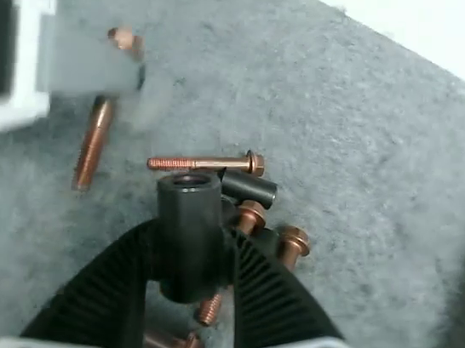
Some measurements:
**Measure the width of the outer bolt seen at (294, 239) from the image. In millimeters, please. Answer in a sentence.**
The real-world width of the outer bolt seen at (294, 239) is close to 16 mm.

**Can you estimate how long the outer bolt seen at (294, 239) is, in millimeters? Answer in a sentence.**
The maximum extent of the outer bolt seen at (294, 239) is roughly 24 mm.

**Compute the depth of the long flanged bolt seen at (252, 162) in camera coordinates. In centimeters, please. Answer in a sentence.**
The z-distance from the camera to the long flanged bolt seen at (252, 162) is 23.9 cm.

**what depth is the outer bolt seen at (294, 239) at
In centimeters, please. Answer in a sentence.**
In this image, the depth of the outer bolt seen at (294, 239) is roughly 21.0 cm.

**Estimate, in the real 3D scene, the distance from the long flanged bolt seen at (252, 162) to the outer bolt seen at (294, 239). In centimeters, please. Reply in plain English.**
Straight-line distance, the long flanged bolt seen at (252, 162) to the outer bolt seen at (294, 239): 5.4 cm.

